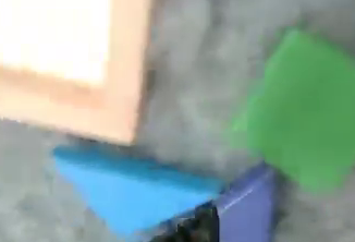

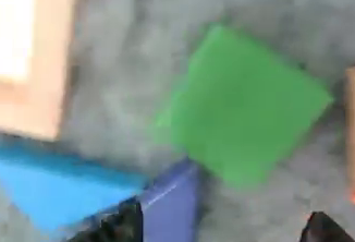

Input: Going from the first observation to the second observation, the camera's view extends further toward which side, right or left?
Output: right
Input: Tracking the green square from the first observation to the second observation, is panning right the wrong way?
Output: yes
